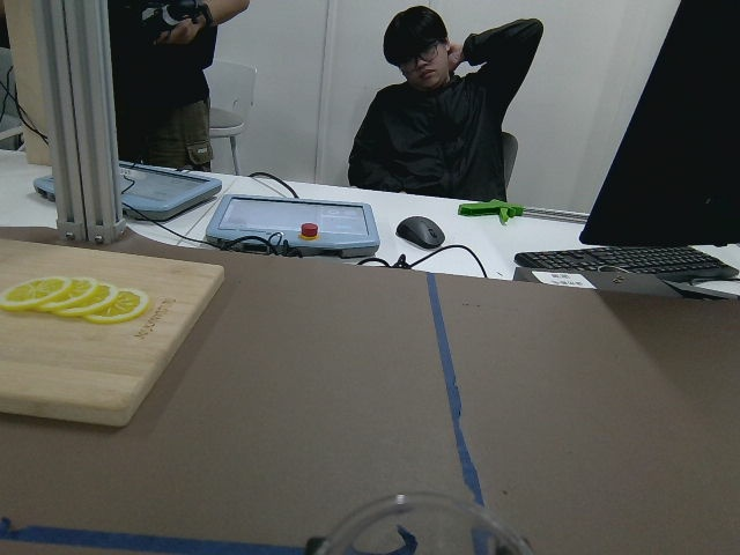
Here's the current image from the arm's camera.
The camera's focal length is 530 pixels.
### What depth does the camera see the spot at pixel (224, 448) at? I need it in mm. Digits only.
361

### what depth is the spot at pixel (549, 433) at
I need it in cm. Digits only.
41.3

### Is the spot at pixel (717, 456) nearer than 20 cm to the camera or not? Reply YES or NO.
NO

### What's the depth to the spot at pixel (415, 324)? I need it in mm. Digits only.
542

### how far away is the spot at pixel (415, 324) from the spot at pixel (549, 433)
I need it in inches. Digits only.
6.9

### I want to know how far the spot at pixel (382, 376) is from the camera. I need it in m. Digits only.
0.456

